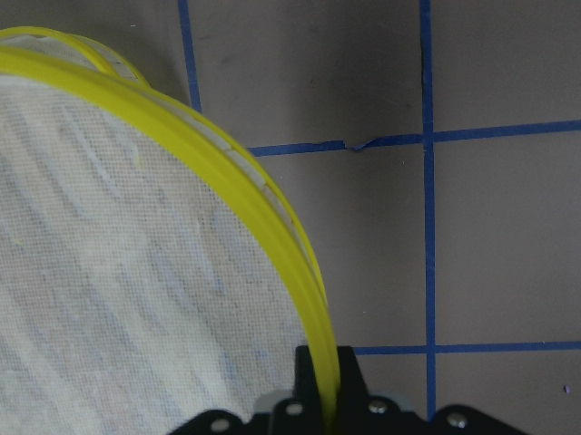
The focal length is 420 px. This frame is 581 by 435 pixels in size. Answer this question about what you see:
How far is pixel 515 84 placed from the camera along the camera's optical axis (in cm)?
40.6

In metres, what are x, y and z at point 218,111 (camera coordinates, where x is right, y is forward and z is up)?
(-0.078, 0.445, 0.113)

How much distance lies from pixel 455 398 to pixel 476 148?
0.288 meters

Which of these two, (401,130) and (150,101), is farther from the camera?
(401,130)

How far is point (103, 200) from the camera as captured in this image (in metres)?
0.160

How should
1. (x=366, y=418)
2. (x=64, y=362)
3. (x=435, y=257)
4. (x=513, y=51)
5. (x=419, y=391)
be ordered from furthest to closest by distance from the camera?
(x=419, y=391)
(x=435, y=257)
(x=513, y=51)
(x=64, y=362)
(x=366, y=418)

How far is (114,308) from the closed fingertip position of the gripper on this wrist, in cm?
8.7

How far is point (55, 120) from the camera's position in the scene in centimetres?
15.1

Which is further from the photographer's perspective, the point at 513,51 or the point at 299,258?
the point at 513,51

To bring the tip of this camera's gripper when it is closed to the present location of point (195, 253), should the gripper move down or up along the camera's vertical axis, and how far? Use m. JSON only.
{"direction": "up", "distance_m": 0.044}

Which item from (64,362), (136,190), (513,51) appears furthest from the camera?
(513,51)

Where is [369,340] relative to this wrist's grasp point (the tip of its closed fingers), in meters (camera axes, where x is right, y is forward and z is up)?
(0.076, 0.326, -0.084)

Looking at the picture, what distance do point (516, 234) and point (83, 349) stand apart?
0.417 meters

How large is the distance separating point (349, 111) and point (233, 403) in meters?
0.328

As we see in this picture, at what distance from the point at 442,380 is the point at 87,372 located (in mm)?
422

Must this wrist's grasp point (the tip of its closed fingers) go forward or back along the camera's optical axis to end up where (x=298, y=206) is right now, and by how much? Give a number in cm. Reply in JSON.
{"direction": "forward", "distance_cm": 29.9}

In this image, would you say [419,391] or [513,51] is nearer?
[513,51]

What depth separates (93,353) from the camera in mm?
176

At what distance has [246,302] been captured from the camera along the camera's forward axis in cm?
15.6

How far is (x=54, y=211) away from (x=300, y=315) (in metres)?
0.108

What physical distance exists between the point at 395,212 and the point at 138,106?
1.218 ft

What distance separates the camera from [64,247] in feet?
0.551

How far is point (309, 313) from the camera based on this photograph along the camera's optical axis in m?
0.120

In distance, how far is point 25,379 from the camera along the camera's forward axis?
7.04 inches

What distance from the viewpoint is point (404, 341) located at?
482mm

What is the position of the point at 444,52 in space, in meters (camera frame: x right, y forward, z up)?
(0.146, 0.407, 0.160)

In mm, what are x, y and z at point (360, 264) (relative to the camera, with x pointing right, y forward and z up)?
(76, 466, -52)
